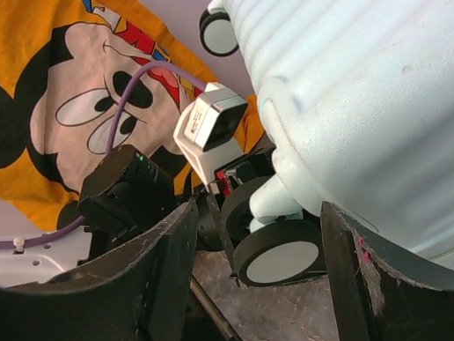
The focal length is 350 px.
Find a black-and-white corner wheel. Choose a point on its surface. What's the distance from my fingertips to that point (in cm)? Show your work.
Where the fingertips would meet: at (259, 211), depth ≈ 14.9 cm
Black-and-white corner wheel: at (217, 38), depth ≈ 44.5 cm
Forward = object depth - fingertip depth = 44.5 - 14.9 = 29.6 cm
Right of the fingertips ≈ -5.9 cm
Down from the fingertips ≈ -18.2 cm
Total distance = √(forward² + right² + down²) = √(29.6² + (-5.9)² + (-18.2)²) = 35.2 cm
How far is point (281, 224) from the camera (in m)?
0.203
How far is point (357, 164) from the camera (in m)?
0.155
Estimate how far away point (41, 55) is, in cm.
42.5
